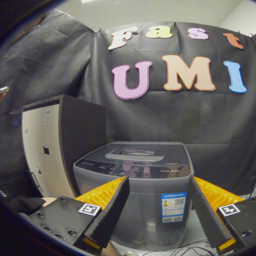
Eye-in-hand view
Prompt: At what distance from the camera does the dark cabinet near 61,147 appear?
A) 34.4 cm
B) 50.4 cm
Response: A)

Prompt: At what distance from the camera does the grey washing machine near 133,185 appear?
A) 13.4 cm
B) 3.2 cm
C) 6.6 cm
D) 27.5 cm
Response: D)

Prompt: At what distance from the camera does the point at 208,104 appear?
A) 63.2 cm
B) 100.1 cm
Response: A)

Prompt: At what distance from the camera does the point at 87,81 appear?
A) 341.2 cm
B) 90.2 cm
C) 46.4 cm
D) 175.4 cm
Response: B)

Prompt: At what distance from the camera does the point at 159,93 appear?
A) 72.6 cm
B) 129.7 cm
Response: A)

